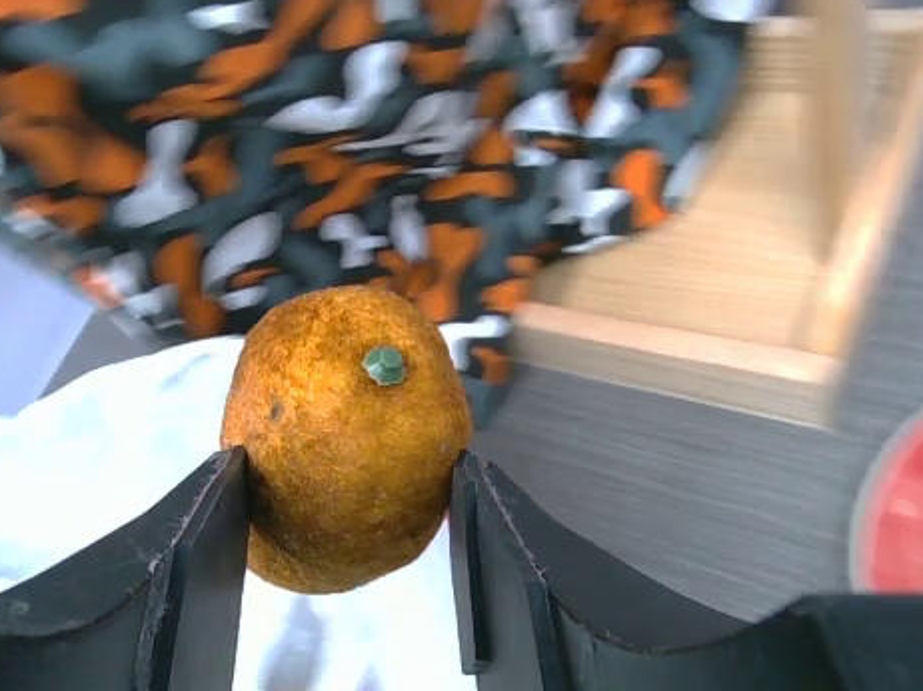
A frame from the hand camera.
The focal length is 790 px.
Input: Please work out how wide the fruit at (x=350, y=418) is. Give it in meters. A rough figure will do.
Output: around 0.04 m
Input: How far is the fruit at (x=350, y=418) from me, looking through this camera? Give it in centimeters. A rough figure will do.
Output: around 13 cm
